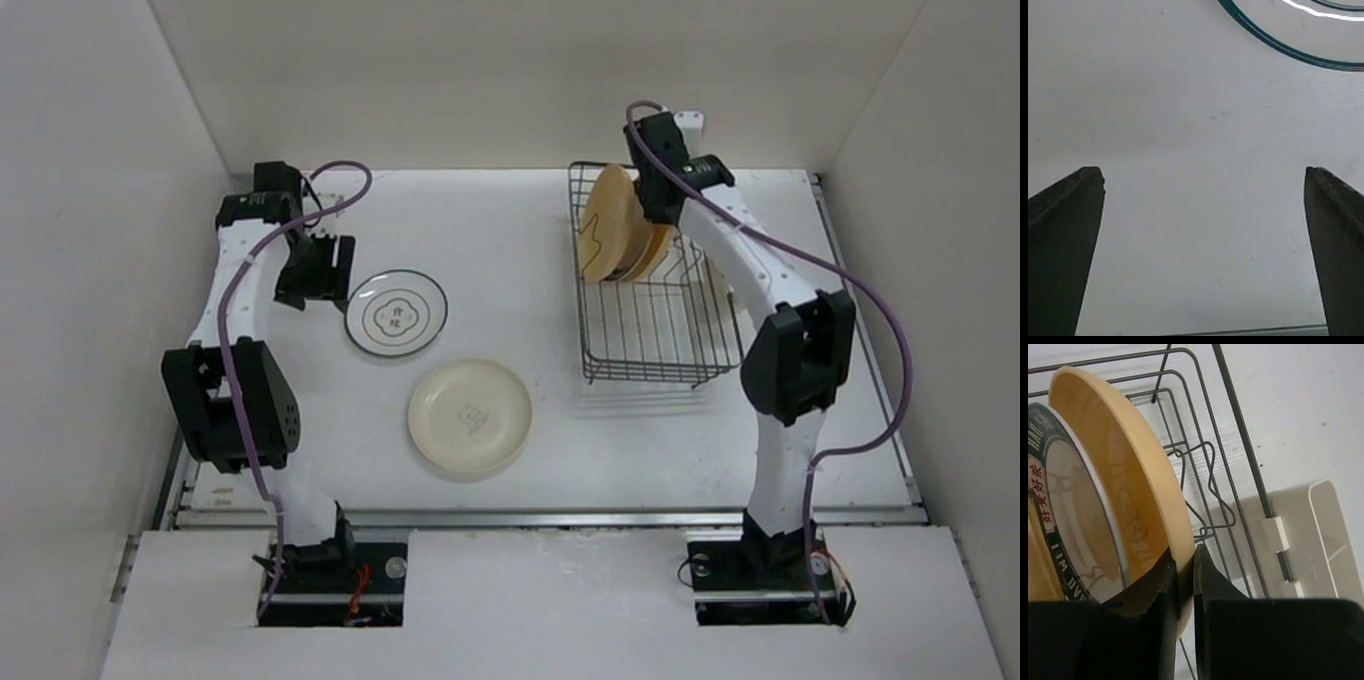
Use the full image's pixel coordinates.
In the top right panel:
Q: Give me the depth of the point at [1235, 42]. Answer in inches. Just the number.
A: 10.2
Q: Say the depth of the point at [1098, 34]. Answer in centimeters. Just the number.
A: 25.7
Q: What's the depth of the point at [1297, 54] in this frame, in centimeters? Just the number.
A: 25.3
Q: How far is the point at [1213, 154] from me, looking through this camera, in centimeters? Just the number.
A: 30.4
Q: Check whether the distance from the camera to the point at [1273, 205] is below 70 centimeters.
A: Yes
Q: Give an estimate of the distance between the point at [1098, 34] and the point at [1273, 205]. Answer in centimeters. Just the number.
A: 15.9
